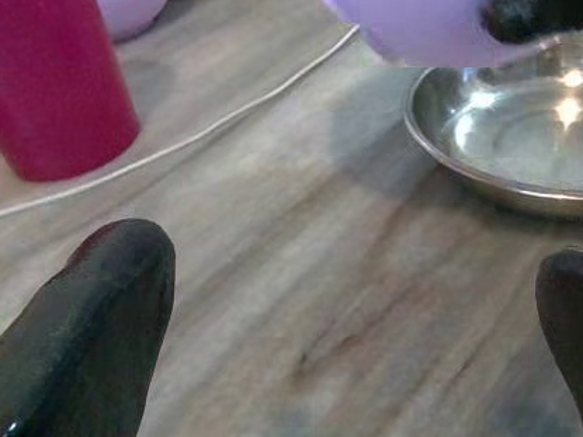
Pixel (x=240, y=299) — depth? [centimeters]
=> 24.1 cm
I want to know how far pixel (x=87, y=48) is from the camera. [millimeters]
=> 323 mm
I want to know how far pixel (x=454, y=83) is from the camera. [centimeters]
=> 29.6 cm
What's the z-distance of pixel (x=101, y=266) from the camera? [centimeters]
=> 8.0 cm
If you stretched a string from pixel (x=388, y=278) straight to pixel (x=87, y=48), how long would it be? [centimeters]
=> 21.3 cm
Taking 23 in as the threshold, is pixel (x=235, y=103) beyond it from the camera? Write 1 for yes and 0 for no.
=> 0
